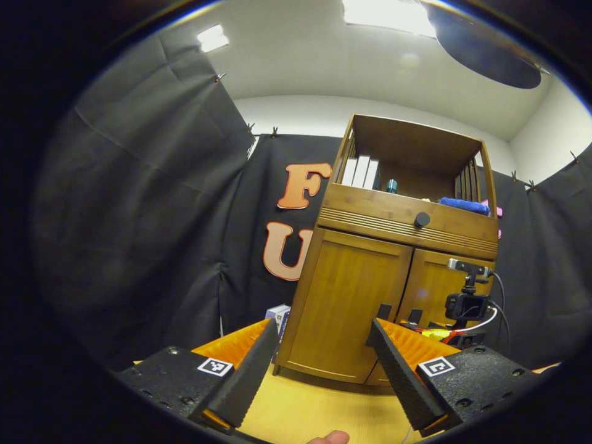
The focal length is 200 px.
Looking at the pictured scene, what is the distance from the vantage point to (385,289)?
44.7 cm

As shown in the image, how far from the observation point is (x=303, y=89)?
2.075 meters

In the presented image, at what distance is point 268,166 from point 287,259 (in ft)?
2.257

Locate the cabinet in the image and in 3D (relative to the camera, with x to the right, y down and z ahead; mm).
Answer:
[390, 290], at (241, 204, 443)

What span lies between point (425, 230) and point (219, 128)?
3.565 ft

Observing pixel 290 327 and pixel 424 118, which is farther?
pixel 424 118

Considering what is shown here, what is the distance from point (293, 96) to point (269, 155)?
1.659 m

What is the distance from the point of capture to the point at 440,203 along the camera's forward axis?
0.521m

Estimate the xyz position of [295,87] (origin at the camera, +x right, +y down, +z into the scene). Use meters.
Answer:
(-0.096, -2.040, 2.070)

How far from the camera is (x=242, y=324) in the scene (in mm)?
1096

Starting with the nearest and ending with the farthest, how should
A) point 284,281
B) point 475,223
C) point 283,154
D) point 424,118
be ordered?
point 475,223 < point 284,281 < point 283,154 < point 424,118

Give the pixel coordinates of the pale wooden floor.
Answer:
(304, 413)

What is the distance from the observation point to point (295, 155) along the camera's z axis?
3.910ft

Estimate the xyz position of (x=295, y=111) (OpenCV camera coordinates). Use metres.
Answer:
(-0.066, -1.513, 2.062)

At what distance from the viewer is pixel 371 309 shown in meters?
0.443

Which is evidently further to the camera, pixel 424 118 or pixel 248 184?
pixel 424 118

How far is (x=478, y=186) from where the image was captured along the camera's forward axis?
515mm

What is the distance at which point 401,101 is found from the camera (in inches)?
66.24

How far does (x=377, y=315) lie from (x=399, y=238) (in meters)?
0.239
